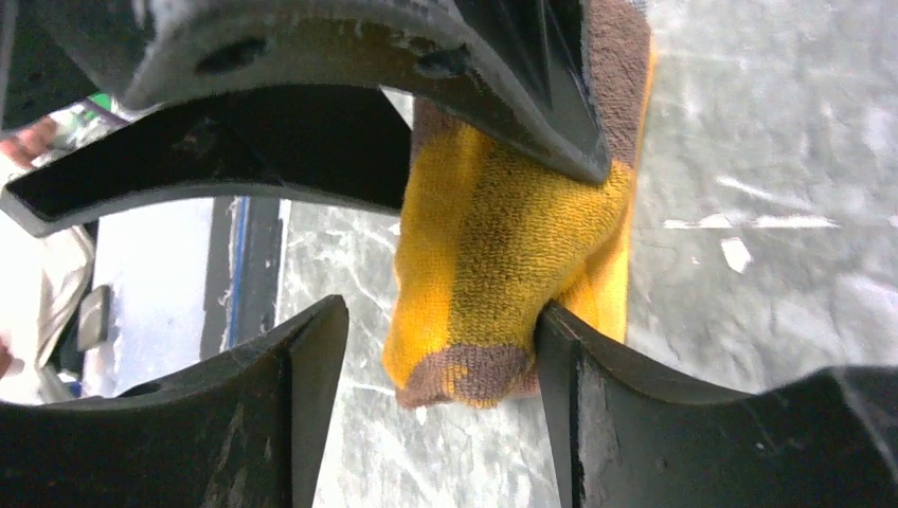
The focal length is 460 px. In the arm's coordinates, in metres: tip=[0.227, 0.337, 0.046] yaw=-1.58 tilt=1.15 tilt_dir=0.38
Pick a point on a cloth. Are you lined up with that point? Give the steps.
Cloth: at (516, 232)
Going straight down, the gripper lands at: (439, 309)
Gap right in the image ≈ 0.040 m
Gap up in the image ≈ 0.018 m
Image right, in the arm's axes = (cos(yaw), sin(yaw)) = (cos(-1.58), sin(-1.58)) = (-0.009, -1.000)
Image up, in the arm's axes = (-sin(yaw), cos(yaw)) = (1.000, -0.009)
Move = gap right · image right + gap up · image up = 0.040 · (-0.009, -1.000) + 0.018 · (1.000, -0.009) = (0.018, -0.040) m
New position = tip + move = (0.227, 0.337) + (0.018, -0.040) = (0.245, 0.297) m
Length of the move = √(0.018² + (-0.040)²) = 0.044 m
Lined up (within 0.02 m)? 0.044 ≥ 0.02, so no
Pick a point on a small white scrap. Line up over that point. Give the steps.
Small white scrap: at (737, 254)
Going straight down, the gripper lands at: (439, 309)
Gap right in the image ≈ 0.079 m
Gap up in the image ≈ 0.015 m
Image right, in the arm's axes = (cos(yaw), sin(yaw)) = (cos(-1.58), sin(-1.58)) = (-0.009, -1.000)
Image up, in the arm's axes = (-sin(yaw), cos(yaw)) = (1.000, -0.009)
Move = gap right · image right + gap up · image up = 0.079 · (-0.009, -1.000) + 0.015 · (1.000, -0.009) = (0.014, -0.079) m
New position = tip + move = (0.227, 0.337) + (0.014, -0.079) = (0.241, 0.258) m
Length of the move = √(0.014² + (-0.079)²) = 0.080 m
Lined up before the move (within 0.02 m)? 0.080 ≥ 0.02, so no
